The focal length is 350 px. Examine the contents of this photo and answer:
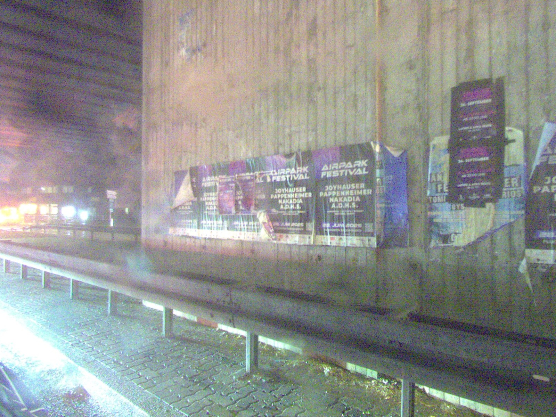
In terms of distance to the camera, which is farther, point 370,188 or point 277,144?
point 277,144

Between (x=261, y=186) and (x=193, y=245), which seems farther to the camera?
(x=193, y=245)

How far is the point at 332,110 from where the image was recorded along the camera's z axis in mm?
3046

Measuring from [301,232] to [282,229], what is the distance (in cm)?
24

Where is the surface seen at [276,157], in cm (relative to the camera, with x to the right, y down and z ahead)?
(-1, -48, 338)

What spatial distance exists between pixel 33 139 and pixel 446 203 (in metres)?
19.8

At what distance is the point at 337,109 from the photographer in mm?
2995

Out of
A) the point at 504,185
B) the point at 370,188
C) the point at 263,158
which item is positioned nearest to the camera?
the point at 504,185

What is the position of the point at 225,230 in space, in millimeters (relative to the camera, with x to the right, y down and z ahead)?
(-590, 242, 3895)

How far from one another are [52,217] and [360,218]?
66970 millimetres

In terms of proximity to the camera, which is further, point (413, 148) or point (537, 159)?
point (413, 148)

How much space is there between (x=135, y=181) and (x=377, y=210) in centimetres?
358

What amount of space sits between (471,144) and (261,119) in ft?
6.45

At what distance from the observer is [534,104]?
6.87 feet

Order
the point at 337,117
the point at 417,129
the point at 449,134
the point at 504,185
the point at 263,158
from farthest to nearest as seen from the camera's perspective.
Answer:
the point at 263,158
the point at 337,117
the point at 417,129
the point at 449,134
the point at 504,185

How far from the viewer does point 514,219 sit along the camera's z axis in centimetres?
216

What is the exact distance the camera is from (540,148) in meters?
2.06

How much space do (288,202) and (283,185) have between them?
17 centimetres

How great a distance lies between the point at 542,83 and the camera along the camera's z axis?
81.6 inches

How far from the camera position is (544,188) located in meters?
2.08

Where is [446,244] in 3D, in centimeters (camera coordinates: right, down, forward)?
(118, 25, 241)

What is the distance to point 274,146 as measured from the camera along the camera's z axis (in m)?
3.45

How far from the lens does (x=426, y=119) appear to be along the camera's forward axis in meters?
2.58
